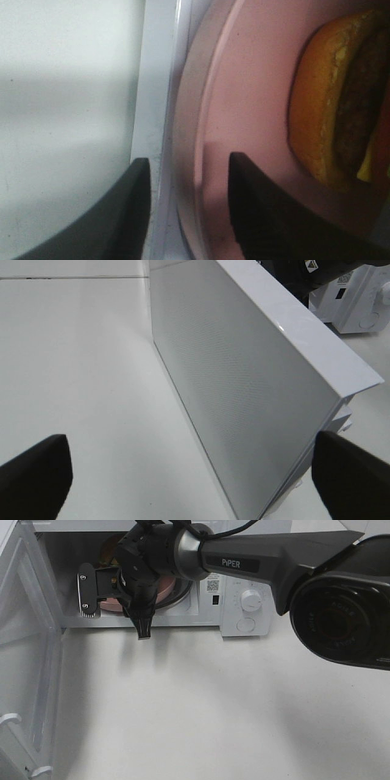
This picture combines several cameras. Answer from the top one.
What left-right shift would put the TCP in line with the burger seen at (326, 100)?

7 centimetres to the right

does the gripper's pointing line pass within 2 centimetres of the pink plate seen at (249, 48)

no

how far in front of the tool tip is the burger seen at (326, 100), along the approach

around 6 centimetres

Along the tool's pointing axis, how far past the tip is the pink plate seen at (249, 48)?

around 7 centimetres

